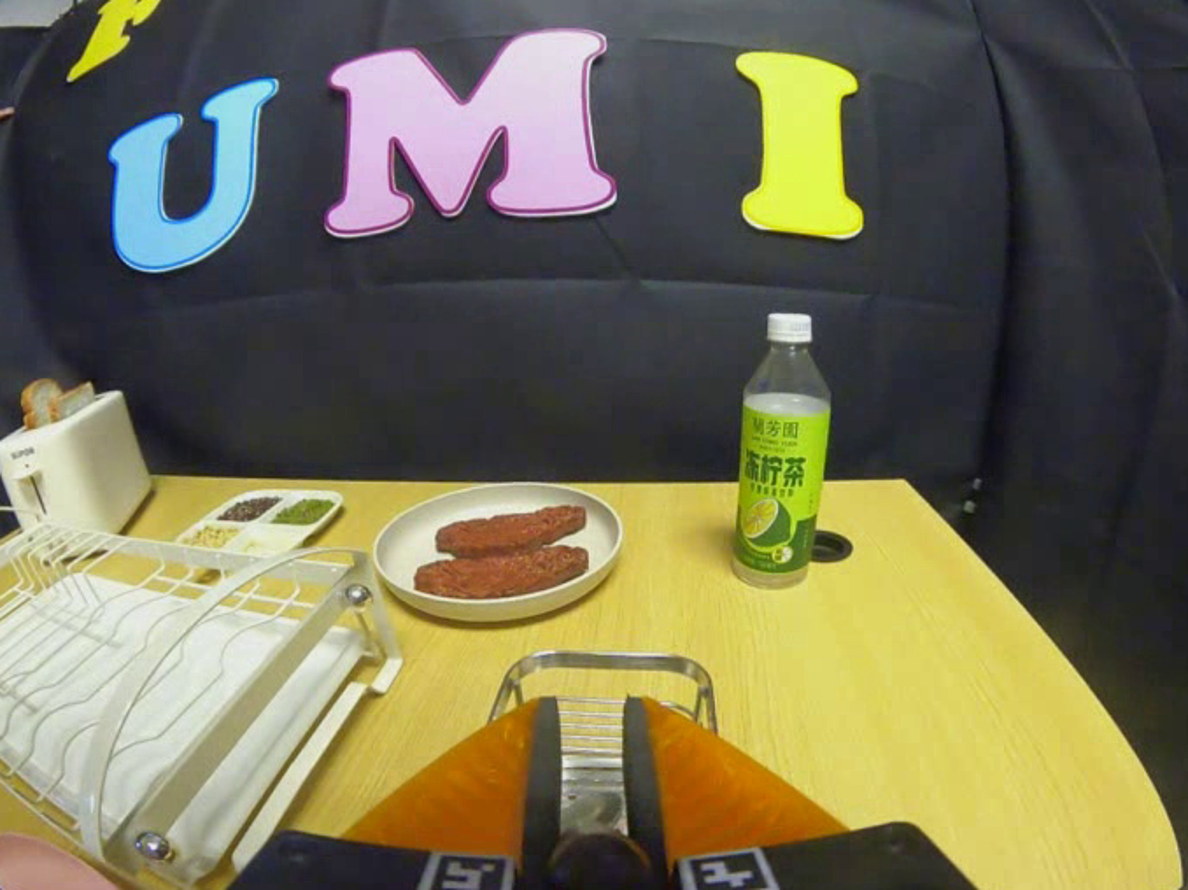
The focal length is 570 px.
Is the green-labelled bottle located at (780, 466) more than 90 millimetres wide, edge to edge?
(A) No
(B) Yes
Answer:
A
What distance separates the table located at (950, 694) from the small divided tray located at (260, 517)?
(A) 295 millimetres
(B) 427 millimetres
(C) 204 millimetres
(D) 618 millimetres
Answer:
D
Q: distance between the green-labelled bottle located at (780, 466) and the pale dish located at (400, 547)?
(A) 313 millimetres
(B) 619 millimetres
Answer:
A
